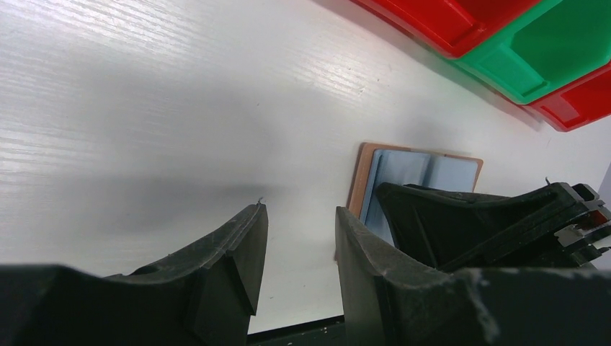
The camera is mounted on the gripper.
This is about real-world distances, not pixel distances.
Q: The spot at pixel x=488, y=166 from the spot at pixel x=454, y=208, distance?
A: That's roughly 19.5 centimetres.
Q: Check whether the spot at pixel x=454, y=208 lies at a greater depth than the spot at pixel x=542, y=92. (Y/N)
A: N
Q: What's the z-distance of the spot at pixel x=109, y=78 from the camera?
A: Close to 14.5 centimetres.
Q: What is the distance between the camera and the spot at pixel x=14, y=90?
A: The spot at pixel x=14, y=90 sits about 12.9 centimetres away.
